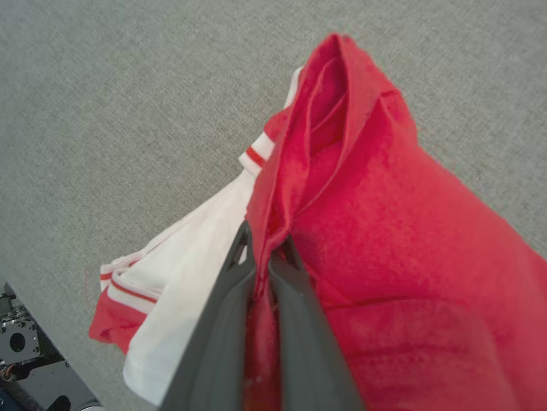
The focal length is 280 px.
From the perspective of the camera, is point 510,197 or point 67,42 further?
point 67,42

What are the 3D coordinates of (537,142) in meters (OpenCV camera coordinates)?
(0.123, -0.030, 0.136)

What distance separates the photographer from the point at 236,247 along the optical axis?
8.8 cm

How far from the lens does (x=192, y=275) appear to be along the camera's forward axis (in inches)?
4.31

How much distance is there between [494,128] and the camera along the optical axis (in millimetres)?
138

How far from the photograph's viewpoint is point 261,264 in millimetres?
81

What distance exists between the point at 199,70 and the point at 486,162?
151 mm

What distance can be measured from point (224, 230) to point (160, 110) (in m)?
0.09

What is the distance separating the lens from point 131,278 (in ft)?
0.37

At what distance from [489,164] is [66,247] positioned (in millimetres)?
224

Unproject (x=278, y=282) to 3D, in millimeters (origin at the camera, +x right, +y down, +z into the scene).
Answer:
(1, 20, 73)

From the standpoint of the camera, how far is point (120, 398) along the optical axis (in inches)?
5.70

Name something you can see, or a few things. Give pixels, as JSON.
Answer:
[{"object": "garment", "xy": [400, 240]}]

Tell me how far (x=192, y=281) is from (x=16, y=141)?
0.16 meters

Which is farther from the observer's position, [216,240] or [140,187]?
[140,187]

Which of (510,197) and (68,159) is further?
(68,159)

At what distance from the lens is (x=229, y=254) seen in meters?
0.09

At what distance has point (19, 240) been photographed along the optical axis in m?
0.16
